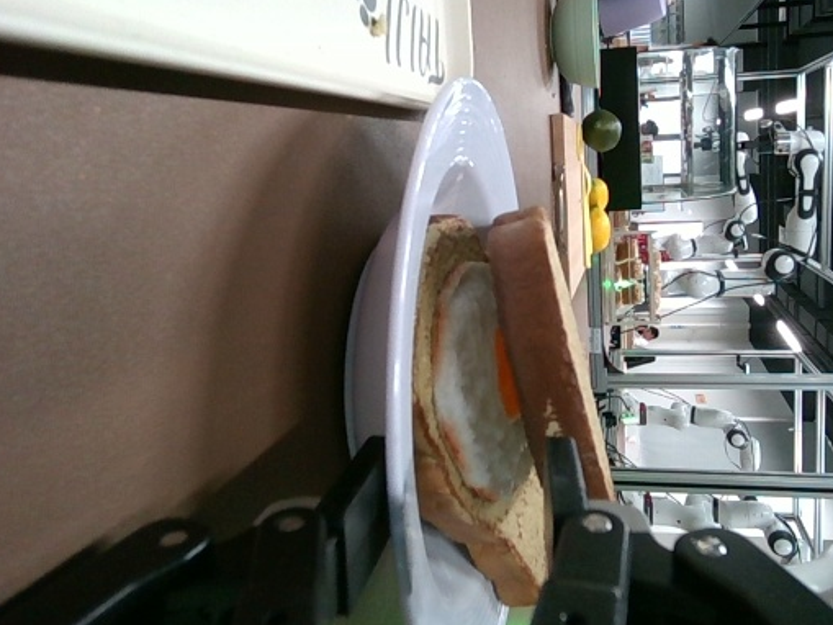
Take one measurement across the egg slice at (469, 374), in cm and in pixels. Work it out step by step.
Physical size ≈ 8.7 cm
Opposite edges: (448, 276), (497, 498)
Size in the image = √((497 - 448)² + (498 - 276)²) = 227 px
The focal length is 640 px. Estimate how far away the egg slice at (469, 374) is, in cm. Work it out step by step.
Depth = focal length · physical size / size in the image = 640 · 8.7 / 227 = 24.5 cm
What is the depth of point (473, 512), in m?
0.227
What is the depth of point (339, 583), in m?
0.119
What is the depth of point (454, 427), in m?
0.218
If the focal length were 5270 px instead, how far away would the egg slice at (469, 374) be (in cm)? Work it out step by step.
Depth = focal length · physical size / size in the image = 5270 · 8.7 / 227 = 202.0 cm
